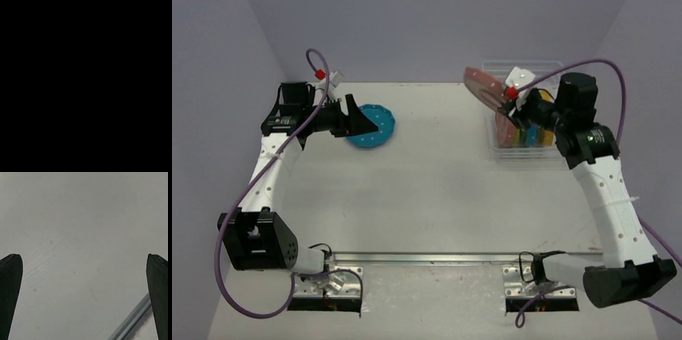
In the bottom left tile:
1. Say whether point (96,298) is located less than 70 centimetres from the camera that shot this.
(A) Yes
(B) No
A
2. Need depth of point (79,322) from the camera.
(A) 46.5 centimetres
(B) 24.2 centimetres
A
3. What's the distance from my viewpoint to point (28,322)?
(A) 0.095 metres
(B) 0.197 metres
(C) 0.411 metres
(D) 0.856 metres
C
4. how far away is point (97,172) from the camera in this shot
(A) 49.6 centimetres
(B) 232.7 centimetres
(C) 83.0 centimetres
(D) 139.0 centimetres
A
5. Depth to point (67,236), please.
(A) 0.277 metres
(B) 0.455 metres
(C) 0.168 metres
B
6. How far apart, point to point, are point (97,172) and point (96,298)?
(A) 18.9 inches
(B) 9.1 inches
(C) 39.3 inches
B
